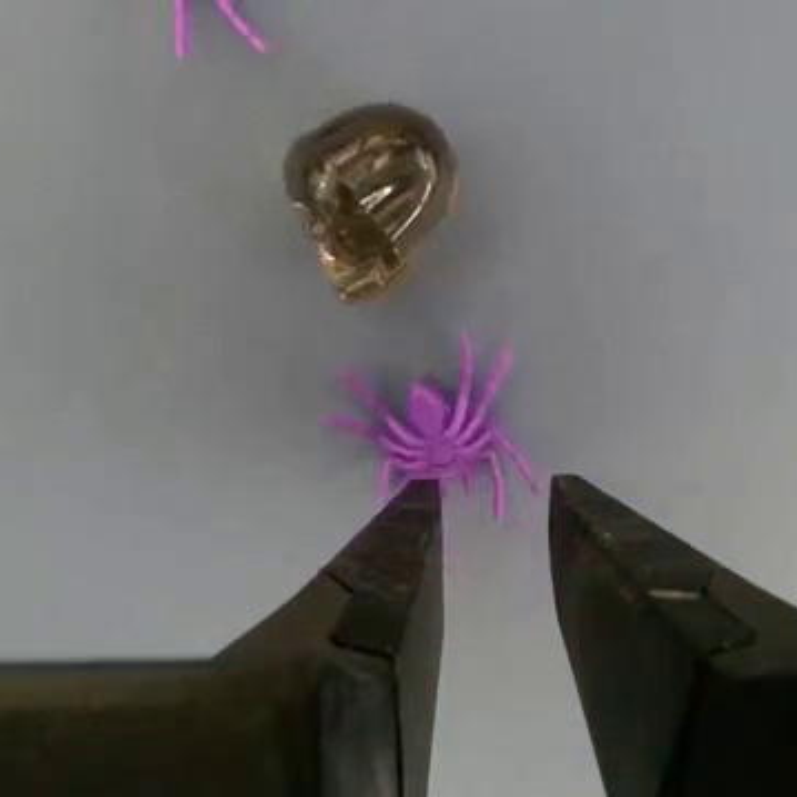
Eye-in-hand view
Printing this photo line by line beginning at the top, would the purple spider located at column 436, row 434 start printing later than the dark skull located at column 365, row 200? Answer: Yes
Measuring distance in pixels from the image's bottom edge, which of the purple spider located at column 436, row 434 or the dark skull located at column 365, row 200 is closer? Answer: The purple spider
